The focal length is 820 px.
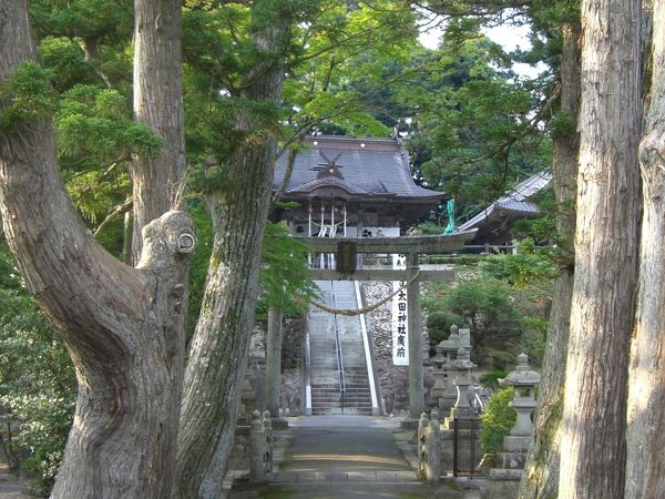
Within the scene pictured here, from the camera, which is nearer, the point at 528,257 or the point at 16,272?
the point at 528,257

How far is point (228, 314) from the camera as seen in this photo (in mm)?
7256

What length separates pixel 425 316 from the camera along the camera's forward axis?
81.8 ft

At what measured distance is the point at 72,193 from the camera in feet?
23.3

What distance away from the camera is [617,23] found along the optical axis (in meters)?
5.13

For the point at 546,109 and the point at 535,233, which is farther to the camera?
the point at 546,109

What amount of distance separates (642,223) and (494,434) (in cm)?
645

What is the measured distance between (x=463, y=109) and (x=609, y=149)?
284cm

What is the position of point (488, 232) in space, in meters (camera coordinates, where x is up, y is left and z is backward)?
(0.63, -5.74, -30.21)

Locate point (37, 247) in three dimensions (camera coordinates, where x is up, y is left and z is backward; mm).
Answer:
(8, 1454, -4055)

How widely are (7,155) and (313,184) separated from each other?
2192 cm

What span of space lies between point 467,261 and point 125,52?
2076 cm

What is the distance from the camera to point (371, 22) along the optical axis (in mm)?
9769

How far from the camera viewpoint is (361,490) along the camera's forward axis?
10.2m

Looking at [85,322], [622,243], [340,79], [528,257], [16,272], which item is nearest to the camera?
[85,322]

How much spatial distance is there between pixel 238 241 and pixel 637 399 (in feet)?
13.6

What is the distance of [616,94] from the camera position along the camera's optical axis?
16.8 feet

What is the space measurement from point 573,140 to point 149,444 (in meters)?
4.51

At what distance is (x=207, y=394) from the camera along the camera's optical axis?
6.89m

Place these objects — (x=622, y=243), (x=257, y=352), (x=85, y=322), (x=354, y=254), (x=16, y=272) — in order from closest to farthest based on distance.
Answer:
1. (x=85, y=322)
2. (x=622, y=243)
3. (x=16, y=272)
4. (x=354, y=254)
5. (x=257, y=352)

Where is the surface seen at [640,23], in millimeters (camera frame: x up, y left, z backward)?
(1439, -1962, -5213)

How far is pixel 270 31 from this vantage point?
26.8 feet

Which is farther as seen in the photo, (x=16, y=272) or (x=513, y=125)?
(x=16, y=272)
